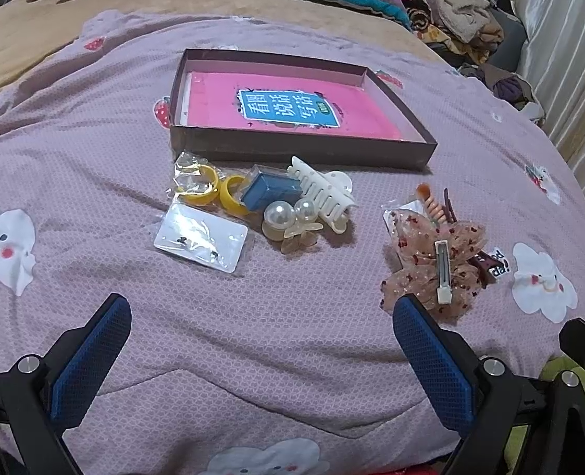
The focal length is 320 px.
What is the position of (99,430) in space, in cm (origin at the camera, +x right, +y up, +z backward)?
(-11.5, -12.5, -14.7)

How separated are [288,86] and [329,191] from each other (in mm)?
266

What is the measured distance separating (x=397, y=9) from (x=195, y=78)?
1.16 meters

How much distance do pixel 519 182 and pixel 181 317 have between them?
1.737ft

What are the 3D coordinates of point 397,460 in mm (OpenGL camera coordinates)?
(100, -202, -229)

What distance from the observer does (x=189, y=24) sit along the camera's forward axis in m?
0.54

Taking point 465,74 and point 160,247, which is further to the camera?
point 465,74

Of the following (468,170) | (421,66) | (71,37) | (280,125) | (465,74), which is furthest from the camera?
(465,74)

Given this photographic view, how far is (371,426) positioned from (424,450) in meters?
0.10

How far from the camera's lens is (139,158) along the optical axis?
27.9cm

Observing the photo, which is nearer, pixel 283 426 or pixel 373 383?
pixel 283 426

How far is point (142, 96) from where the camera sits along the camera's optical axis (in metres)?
0.34

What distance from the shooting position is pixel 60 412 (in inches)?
2.02

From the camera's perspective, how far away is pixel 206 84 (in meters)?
0.40

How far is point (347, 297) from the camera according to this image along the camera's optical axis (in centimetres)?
23.7

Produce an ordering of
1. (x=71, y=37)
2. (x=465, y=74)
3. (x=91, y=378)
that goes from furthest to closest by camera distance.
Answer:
(x=465, y=74)
(x=71, y=37)
(x=91, y=378)

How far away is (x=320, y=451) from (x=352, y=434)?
27 mm

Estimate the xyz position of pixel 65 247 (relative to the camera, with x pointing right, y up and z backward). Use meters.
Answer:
(-0.176, -0.011, -0.206)

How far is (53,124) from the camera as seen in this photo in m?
0.29

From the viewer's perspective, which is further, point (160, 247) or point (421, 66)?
point (421, 66)

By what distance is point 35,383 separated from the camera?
0.172 ft

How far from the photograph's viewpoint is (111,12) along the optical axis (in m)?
0.52

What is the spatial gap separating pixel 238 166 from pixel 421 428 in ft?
0.97
